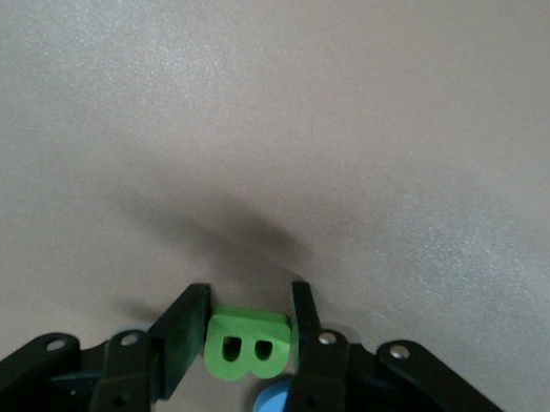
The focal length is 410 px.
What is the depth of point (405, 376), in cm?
10.0
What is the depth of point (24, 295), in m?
0.150
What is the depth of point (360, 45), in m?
0.147
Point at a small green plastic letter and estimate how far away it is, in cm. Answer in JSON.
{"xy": [246, 341], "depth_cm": 14.8}
